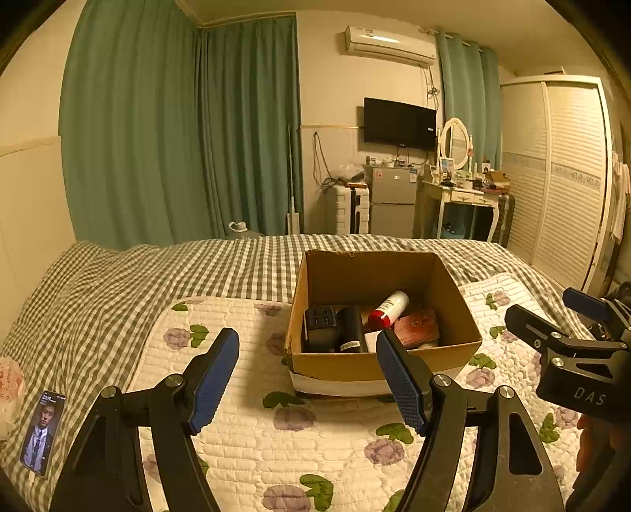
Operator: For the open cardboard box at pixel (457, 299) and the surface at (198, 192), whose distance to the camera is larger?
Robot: surface at (198, 192)
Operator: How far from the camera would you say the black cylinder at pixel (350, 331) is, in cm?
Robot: 34.7
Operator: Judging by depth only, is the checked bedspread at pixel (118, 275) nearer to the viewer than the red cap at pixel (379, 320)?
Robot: no
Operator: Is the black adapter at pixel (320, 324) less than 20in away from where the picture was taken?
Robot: yes
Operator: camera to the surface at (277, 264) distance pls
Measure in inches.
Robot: 19.6
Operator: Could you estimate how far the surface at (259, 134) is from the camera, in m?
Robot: 1.918
